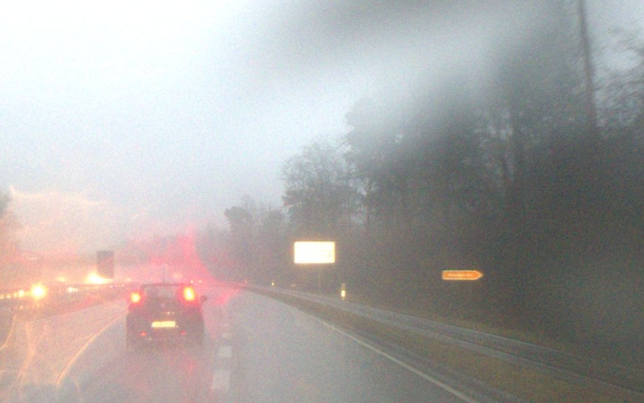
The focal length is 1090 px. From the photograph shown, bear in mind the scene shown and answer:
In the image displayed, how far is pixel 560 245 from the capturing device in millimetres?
32331

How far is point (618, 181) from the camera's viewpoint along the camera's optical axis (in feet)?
98.4

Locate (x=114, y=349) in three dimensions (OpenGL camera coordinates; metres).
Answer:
(-4.26, -2.89, -21.99)

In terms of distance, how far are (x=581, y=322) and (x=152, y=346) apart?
45.0 ft

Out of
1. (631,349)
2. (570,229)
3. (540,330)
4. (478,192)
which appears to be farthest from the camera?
(478,192)

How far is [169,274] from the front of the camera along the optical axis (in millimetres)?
22210

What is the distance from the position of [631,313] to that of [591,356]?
358 cm

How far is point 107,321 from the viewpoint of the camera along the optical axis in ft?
71.4

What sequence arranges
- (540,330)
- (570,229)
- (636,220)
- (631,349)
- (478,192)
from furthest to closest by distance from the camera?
(478,192)
(540,330)
(570,229)
(636,220)
(631,349)

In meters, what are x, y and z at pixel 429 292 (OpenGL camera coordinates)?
(4.25, -3.45, -43.58)

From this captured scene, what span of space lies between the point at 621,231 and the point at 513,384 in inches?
562

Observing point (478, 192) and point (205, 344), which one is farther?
point (478, 192)

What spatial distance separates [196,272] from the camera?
22.2 metres

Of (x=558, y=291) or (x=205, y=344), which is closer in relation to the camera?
(x=205, y=344)

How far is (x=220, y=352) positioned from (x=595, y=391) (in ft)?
38.4

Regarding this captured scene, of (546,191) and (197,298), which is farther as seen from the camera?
(546,191)

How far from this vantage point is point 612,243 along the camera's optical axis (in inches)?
1126

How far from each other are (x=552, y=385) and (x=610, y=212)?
1551 centimetres

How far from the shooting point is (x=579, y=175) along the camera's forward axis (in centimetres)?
3043

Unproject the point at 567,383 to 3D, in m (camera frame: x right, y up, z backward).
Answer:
(3.39, -2.40, -15.14)

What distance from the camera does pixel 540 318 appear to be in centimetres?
3581

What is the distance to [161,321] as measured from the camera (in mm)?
22028

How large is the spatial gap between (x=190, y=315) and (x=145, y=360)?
1.28m
